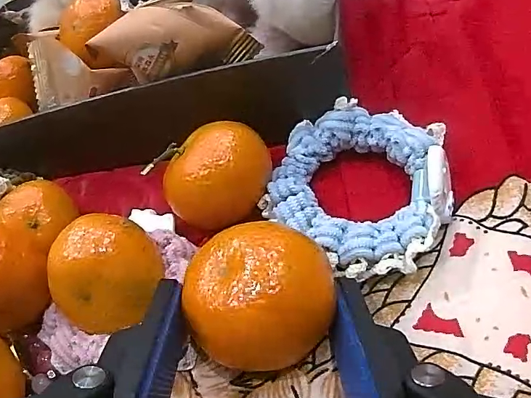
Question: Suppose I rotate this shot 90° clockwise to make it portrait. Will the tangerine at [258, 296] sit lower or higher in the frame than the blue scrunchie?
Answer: Higher

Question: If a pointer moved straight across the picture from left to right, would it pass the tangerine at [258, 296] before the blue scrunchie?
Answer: Yes

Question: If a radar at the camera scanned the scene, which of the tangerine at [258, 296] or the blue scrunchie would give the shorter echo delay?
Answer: The tangerine

